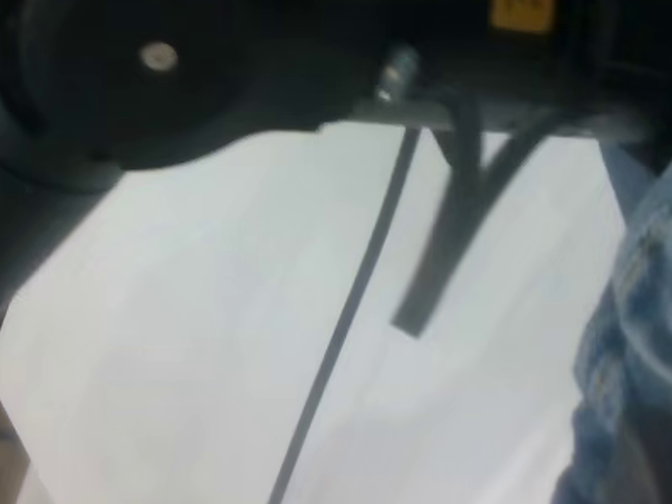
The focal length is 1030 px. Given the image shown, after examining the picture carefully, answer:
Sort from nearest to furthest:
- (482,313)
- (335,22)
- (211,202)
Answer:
(335,22) → (482,313) → (211,202)

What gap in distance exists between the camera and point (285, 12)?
19.8 cm

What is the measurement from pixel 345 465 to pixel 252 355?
98mm

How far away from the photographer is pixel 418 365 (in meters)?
0.47

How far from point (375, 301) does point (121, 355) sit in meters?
0.26

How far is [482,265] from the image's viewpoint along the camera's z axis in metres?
0.45

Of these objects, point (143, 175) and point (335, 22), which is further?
point (143, 175)

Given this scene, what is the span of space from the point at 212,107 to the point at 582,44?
8.4 centimetres

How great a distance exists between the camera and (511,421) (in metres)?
0.43

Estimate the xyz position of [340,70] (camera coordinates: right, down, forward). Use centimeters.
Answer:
(0.1, -3.7, 21.1)

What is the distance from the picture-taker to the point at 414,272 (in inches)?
18.92

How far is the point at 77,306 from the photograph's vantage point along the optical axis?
0.76 m

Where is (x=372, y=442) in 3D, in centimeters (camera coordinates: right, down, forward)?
(1.7, 8.9, 49.0)

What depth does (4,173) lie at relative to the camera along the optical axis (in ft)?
0.71

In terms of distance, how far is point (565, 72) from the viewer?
0.761 feet

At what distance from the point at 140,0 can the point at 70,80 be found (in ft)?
0.07

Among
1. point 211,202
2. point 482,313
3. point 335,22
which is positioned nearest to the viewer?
point 335,22

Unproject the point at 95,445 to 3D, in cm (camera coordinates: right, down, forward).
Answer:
(-16.3, 13.1, 70.8)

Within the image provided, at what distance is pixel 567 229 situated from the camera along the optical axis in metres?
0.41

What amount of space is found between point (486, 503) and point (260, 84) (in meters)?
0.28

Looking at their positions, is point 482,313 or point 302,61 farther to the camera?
point 482,313

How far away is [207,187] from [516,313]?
0.26 metres

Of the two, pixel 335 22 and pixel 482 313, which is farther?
pixel 482 313
